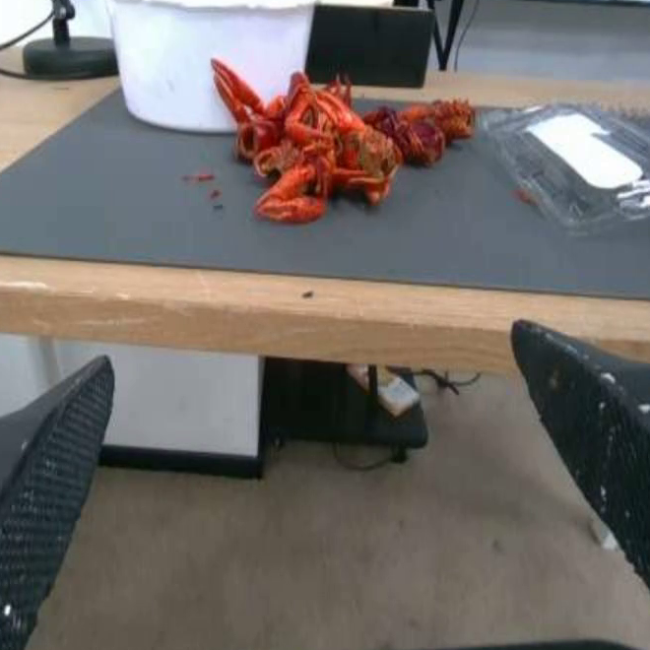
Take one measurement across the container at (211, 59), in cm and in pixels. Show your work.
Physical size ≈ 18.2 cm
Edge pixels: (117, 59), (305, 59)
Size in pixels = 305 - 117 = 188 px
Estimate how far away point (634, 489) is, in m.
0.080
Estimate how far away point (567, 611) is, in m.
0.991
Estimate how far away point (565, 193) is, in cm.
35.2
